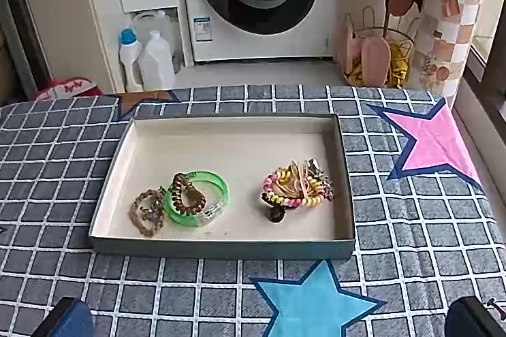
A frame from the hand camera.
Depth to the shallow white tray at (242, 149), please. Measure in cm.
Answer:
56.3 centimeters.
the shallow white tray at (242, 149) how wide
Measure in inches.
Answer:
11.9 inches.
